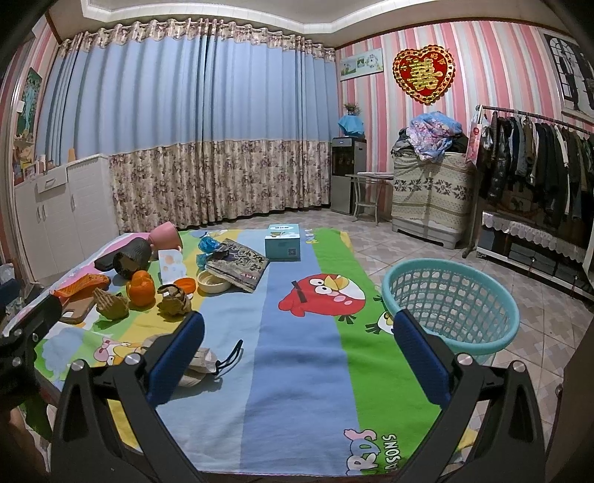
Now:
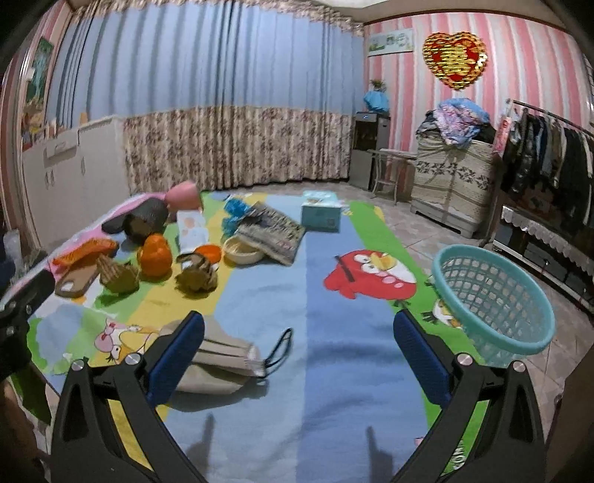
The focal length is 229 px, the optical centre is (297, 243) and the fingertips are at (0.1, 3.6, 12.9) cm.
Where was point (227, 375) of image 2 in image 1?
[190, 372]
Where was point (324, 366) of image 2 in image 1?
[269, 368]
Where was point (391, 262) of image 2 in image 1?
[344, 283]
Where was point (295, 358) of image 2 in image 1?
[245, 361]
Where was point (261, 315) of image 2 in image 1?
[223, 331]
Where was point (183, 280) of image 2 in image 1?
[164, 307]
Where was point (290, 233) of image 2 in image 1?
[253, 264]
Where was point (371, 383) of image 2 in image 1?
[309, 382]
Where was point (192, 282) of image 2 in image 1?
[170, 309]
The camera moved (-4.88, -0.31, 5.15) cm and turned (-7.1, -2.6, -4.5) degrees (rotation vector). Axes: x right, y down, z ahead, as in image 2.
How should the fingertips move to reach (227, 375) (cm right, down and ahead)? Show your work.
Same point in image 1: (190, 372)
Lens distortion: too large to triangulate
Depth ≈ 13.6 cm
Right of the camera ≈ -4.9 cm
Down from the camera ≈ 9.2 cm
From the fingertips = (right, down, depth) - fingertips = (-4.9, 9.2, 13.6) - (0.1, 3.6, 12.9) = (-5.0, 5.6, 0.7) cm
Between the fingers? no
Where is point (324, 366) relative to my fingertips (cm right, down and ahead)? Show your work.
Same point in image 1: (269, 368)
Lens distortion: too large to triangulate
Depth ≈ 16.4 cm
Right of the camera ≈ 2.1 cm
Down from the camera ≈ 9.8 cm
From the fingertips = (right, down, depth) - fingertips = (2.1, 9.8, 16.4) - (0.1, 3.6, 12.9) = (2.0, 6.2, 3.5) cm
Between the fingers? no
